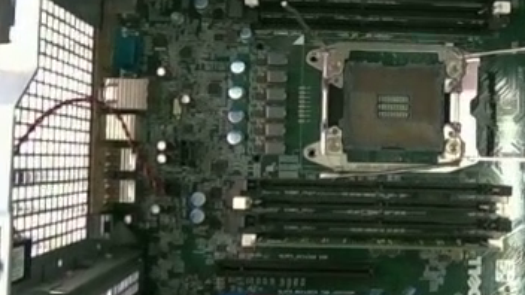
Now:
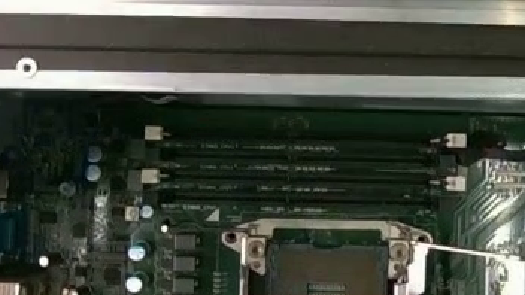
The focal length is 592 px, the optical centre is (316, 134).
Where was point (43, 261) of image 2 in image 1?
[161, 72]
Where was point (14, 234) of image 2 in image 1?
[134, 53]
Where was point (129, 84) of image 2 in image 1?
out of view
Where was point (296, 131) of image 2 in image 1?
out of view
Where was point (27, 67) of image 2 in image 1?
out of view
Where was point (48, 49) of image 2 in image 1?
out of view
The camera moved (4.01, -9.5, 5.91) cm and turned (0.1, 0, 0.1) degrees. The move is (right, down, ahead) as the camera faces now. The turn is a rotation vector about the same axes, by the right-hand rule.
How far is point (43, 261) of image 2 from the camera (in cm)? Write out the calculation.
Match in image 1: (161, 72)
Lens distortion: small
With the camera's turn undone = (161, 72) rotated by (-0.1, 0, -0.1) degrees = (161, 73)
Parallax in y = 73 - 261 = -188 px
Pixels from centre = 73 - 134 = -61 px
Depth = (focal length · move down - pixels from centre · move ahead) / parallax = (592 · (-9.5) - (-61) · 5.91) / (-188) = (-5624 - (-360.51)) / (-188) = -5263.49 / (-188) = 28.0 cm
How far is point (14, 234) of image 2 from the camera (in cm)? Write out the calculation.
Match in image 1: (134, 53)
Lens distortion: small
With the camera's turn undone = (134, 53) rotated by (-0.1, 0, -0.1) degrees = (134, 54)
Parallax in y = 54 - 234 = -180 px
Pixels from centre = 54 - 134 = -80 px
Depth = (focal length · move down - pixels from centre · move ahead) / parallax = (592 · (-9.5) - (-80) · 5.91) / (-180) = (-5624 - (-472.8)) / (-180) = -5151.2 / (-180) = 28.6 cm
